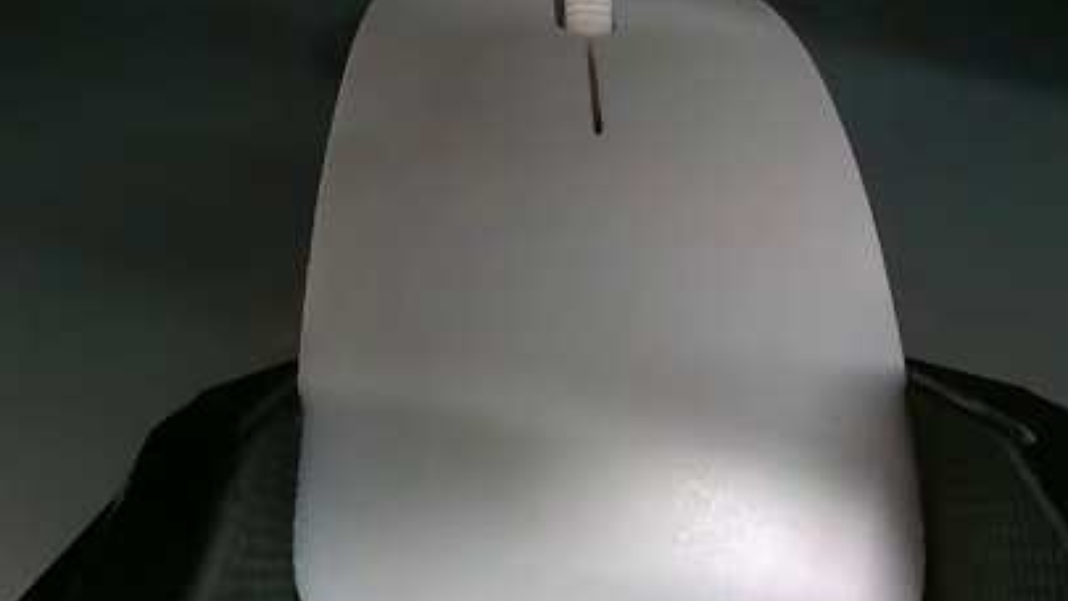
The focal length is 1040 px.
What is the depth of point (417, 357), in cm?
8.7
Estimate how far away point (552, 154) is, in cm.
10.4
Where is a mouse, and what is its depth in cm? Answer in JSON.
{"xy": [605, 525], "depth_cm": 8.2}
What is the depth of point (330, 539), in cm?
8.2
